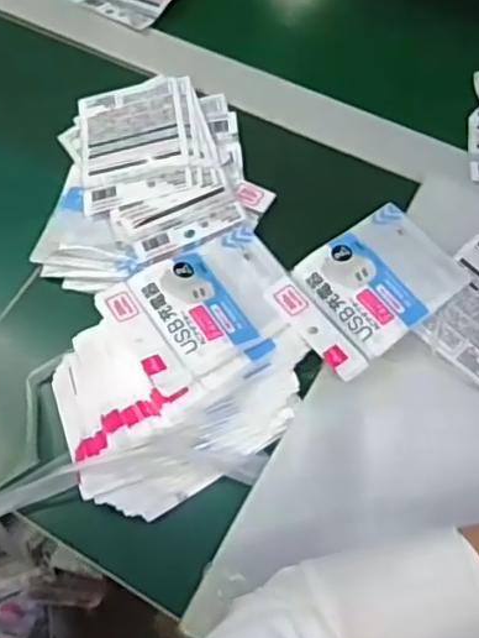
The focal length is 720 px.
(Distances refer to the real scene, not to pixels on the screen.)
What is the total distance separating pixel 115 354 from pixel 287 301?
5.42 inches

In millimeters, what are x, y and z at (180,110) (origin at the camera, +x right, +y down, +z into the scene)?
(-54, -194, 662)

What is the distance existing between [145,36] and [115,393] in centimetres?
38.7

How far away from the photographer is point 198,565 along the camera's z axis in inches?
20.17

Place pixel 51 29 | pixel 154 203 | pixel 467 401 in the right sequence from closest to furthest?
pixel 467 401 → pixel 154 203 → pixel 51 29

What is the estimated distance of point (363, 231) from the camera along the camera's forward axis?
1.943ft

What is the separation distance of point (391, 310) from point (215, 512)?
200mm

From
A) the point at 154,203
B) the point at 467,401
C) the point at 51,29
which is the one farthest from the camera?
the point at 51,29

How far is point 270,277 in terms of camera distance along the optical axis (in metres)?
0.58

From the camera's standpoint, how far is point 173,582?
510 mm

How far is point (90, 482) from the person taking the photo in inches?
20.60

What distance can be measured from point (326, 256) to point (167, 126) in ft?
0.67

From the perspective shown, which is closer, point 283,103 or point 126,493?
point 126,493

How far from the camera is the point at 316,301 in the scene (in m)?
0.56

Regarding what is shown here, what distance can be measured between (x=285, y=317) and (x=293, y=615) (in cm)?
23.0

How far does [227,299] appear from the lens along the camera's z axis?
566 millimetres

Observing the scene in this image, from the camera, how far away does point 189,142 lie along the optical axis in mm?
642

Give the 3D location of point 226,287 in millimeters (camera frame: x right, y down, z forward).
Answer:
(-9, -26, 573)

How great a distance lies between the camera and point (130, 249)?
60.3cm

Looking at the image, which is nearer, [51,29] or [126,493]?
[126,493]

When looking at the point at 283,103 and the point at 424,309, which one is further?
the point at 283,103

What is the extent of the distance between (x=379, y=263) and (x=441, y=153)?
133mm

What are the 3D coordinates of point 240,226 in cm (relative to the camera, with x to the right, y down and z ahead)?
(0.1, -7.9, 60.6)
